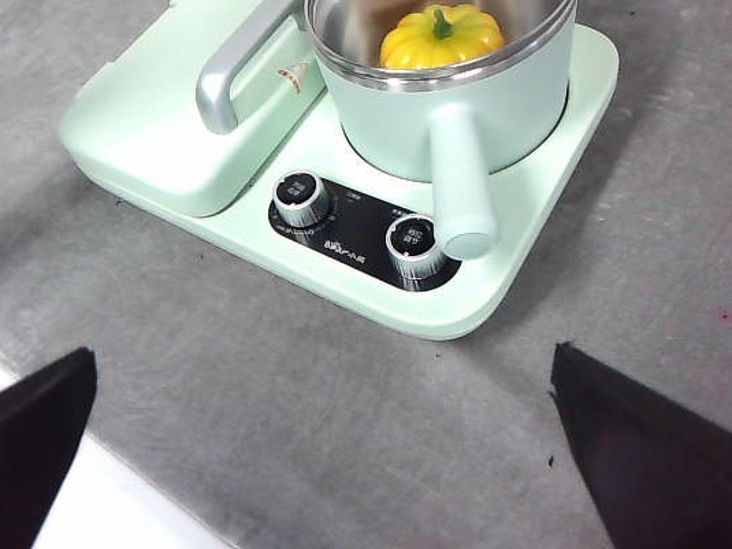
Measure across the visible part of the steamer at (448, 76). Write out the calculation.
True size ≈ 14.7 cm
Edge pixels: (320, 63), (565, 89)
Size in pixels = √((565 - 320)² + (89 - 63)²) = 246 px
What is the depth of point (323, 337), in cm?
41.0
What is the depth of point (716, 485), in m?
0.08
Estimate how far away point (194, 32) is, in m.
0.49
